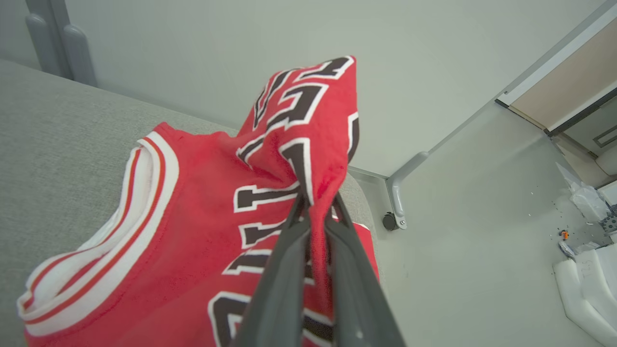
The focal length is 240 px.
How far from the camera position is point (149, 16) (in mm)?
382

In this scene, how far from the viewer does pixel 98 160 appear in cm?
20.7

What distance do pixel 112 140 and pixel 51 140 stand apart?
0.146 feet

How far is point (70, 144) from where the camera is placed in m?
0.20

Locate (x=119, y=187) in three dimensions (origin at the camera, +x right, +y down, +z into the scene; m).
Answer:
(-0.163, 0.014, 0.203)

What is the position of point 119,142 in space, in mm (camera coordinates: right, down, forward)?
(-182, -27, 226)

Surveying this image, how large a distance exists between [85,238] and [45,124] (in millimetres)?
120

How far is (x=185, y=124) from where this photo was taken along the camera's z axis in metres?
0.28

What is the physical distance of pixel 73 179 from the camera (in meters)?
0.19

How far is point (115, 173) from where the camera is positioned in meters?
0.21

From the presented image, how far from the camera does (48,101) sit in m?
0.22

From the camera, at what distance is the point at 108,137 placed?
224 millimetres

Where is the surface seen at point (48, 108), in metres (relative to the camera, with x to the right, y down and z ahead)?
(-0.245, -0.059, 0.213)

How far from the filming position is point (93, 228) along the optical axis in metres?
0.18
